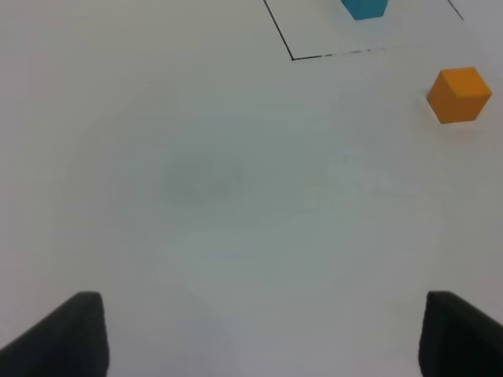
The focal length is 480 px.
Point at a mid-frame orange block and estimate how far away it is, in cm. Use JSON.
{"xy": [460, 93], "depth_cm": 46.6}
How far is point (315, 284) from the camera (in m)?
0.36
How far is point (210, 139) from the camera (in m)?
0.45
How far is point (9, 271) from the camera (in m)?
0.35
